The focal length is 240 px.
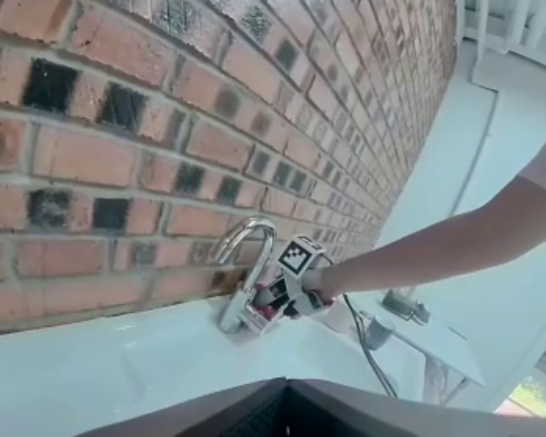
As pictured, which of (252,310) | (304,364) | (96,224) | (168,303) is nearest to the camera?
(96,224)

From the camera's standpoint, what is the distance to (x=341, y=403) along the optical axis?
0.066m

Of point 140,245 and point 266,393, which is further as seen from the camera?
point 140,245

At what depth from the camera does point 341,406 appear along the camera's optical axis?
0.211 feet

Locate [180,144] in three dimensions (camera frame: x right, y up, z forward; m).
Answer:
(-0.121, 0.099, 0.304)

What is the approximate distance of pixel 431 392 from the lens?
86.7cm

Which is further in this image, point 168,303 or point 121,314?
point 168,303

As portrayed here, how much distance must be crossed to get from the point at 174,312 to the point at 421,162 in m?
1.706

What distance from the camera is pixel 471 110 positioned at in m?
1.289

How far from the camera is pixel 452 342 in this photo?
3.312ft

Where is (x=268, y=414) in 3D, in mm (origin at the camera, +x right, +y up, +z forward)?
(-3, -78, 75)

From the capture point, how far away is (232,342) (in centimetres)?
43.6

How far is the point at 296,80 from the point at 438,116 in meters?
1.584

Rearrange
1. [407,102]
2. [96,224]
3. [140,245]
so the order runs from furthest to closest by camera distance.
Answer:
1. [407,102]
2. [140,245]
3. [96,224]

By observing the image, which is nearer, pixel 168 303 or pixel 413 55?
pixel 168 303

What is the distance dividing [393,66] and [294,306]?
0.768 m

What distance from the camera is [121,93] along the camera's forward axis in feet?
0.733

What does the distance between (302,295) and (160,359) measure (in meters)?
0.287

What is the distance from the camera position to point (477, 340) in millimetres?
1095

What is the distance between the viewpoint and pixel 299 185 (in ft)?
1.826

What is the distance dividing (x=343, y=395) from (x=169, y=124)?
320 millimetres

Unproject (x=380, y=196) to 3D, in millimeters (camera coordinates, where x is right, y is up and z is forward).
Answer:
(554, 125, 1153)
